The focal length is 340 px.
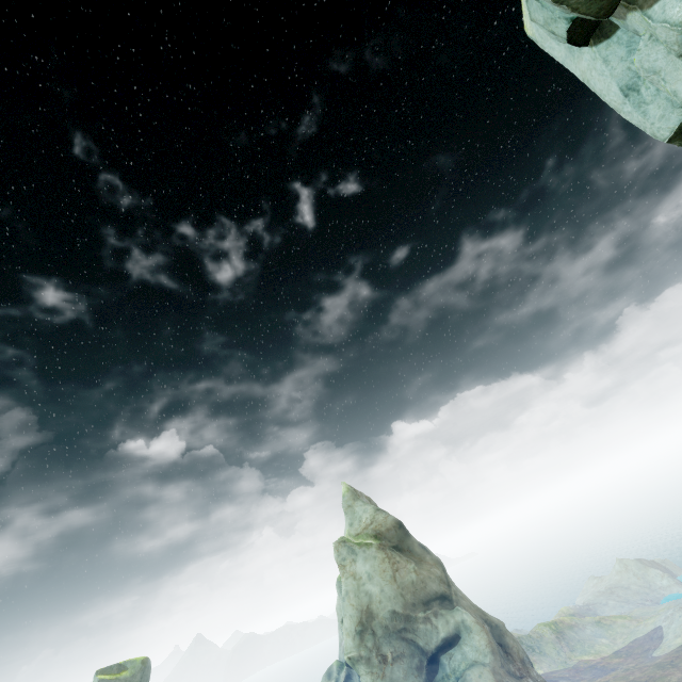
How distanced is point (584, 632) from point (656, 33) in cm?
7849

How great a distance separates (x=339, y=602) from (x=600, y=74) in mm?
52751

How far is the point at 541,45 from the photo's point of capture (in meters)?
7.82

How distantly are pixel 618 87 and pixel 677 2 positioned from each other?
6.83ft

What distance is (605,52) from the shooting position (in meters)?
6.46

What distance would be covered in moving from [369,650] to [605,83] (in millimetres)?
44442

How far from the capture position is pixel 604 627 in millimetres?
53969

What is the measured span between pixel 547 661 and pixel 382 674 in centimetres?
3706

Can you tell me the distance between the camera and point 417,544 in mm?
40688

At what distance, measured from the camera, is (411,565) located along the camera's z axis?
3759 centimetres

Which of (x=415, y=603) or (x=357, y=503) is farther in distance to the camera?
(x=357, y=503)

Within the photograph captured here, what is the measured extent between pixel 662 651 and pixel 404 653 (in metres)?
36.2

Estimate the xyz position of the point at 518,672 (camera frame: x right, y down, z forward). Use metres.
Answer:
(15.92, 29.78, 30.59)

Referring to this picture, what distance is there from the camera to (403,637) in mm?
33625

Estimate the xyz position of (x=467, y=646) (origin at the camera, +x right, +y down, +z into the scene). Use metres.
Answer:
(11.90, 28.76, 32.12)

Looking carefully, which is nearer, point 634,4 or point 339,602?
point 634,4

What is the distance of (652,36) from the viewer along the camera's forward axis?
5242 millimetres

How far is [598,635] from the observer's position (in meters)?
53.0

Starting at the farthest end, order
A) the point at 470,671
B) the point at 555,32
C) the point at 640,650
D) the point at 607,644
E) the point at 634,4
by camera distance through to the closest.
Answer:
the point at 607,644 → the point at 640,650 → the point at 470,671 → the point at 555,32 → the point at 634,4

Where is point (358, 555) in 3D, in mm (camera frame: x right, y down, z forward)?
(2011, 24558, 39000)

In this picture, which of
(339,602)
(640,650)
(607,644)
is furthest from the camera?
(607,644)

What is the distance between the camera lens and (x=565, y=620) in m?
56.9

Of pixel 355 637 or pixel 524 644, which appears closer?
pixel 355 637
